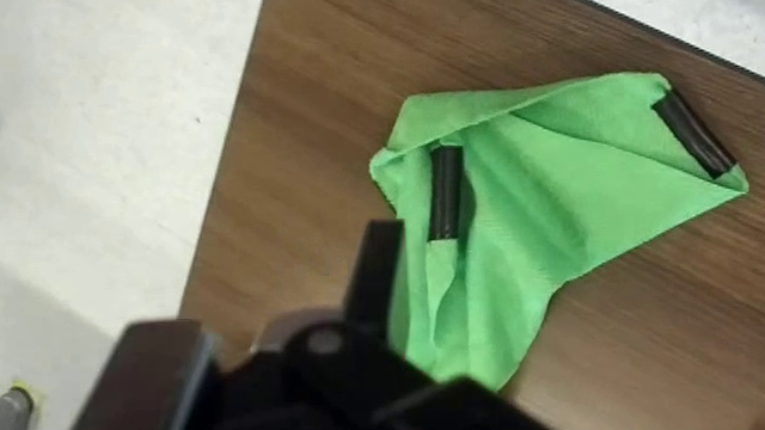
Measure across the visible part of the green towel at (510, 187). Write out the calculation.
Actual span ~ 12.6 cm
Endpoints: (437, 95), (580, 275)
Span in the image = sqrt((580 - 437)**2 + (275 - 95)**2) = 230 px
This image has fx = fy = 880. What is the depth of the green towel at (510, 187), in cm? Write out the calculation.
Depth = focal length * actual span / span in the image = 880 * 12.6 / 230 = 48.2 cm
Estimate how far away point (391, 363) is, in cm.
11.6
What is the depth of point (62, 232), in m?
1.600
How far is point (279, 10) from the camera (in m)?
0.504
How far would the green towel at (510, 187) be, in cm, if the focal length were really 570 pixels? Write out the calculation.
Depth = focal length * actual span / span in the image = 570 * 12.6 / 230 = 31.2 cm
